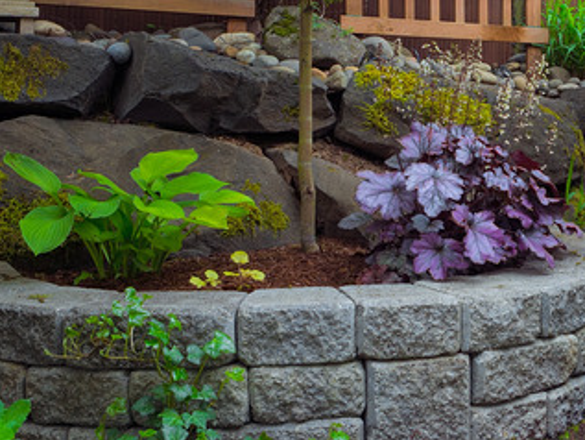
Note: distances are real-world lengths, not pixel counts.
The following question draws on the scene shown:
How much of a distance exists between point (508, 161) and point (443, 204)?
0.39 metres

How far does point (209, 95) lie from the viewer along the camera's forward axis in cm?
374

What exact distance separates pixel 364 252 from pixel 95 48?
1530 millimetres

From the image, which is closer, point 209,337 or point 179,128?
point 209,337

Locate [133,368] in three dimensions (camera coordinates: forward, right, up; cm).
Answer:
(246, -42, -40)

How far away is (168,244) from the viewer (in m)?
2.91

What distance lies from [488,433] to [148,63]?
83.0 inches

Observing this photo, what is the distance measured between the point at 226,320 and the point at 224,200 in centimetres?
49

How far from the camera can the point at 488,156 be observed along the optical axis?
3.01 meters

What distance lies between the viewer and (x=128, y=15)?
4.66 m

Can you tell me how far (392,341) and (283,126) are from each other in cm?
165

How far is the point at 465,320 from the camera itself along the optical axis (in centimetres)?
250

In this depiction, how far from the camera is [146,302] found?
2462 mm

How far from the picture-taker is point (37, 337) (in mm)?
2503

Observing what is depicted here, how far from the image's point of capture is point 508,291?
2.58m

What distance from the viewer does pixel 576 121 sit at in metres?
4.21

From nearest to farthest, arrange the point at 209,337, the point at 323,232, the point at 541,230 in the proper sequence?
the point at 209,337 → the point at 541,230 → the point at 323,232

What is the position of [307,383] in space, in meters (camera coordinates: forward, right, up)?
(2.44, 0.05, -0.45)

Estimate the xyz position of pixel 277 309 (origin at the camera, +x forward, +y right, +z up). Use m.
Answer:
(2.42, -0.03, -0.25)

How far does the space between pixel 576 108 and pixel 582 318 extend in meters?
1.84

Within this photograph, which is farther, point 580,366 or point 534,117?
point 534,117

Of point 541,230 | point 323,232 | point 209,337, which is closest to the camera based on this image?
point 209,337

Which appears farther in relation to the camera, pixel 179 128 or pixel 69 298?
pixel 179 128
